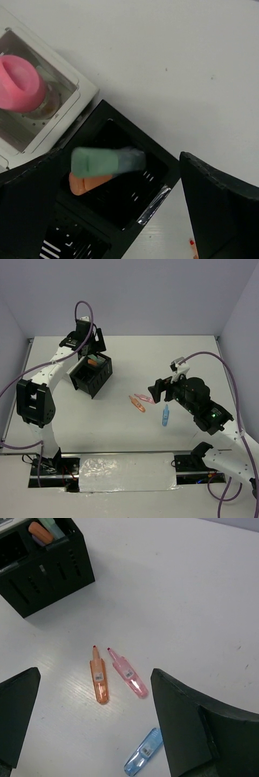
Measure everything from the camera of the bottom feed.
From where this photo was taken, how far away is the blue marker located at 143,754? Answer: 33.2cm
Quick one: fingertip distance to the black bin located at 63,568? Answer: 32.7cm
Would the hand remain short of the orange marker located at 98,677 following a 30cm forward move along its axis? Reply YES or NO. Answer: NO
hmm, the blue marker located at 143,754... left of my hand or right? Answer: right
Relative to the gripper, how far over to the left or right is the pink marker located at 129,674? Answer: right 5.3cm
